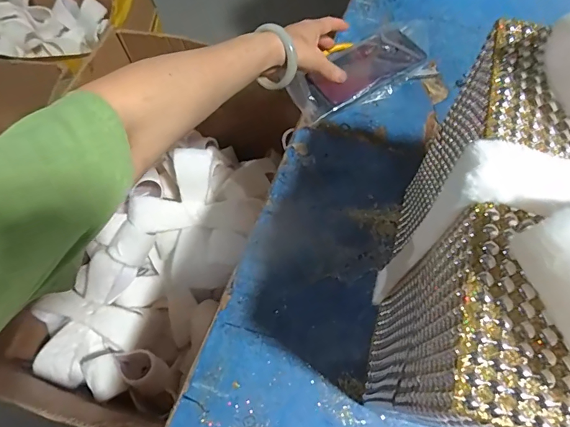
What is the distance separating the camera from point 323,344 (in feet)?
1.461

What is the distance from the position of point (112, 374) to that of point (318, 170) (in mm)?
573

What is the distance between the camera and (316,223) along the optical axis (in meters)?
0.513

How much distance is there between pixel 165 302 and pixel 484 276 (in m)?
0.825

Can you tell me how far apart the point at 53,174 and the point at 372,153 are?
40.6cm

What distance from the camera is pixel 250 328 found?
455mm

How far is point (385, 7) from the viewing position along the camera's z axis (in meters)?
0.688

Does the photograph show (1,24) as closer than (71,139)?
No

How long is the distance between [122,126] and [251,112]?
833 mm

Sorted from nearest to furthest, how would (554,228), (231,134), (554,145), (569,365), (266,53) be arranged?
(554,228) < (569,365) < (554,145) < (266,53) < (231,134)

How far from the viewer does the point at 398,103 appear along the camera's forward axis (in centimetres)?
60.0

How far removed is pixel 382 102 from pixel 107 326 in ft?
2.204

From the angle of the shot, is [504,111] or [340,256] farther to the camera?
[340,256]

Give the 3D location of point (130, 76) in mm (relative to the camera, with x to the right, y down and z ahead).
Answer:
(-118, -105, 315)

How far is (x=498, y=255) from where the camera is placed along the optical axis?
0.218 meters

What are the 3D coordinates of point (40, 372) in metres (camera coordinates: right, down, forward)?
(-0.469, 0.305, 0.791)

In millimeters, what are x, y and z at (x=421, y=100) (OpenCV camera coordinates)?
(201, -166, 607)

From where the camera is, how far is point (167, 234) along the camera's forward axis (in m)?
0.853

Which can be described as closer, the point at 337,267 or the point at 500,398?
the point at 500,398

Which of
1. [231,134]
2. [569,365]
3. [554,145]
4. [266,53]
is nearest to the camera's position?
[569,365]

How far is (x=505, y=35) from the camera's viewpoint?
0.289 metres

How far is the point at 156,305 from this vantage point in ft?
3.034

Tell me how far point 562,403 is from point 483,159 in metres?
0.128
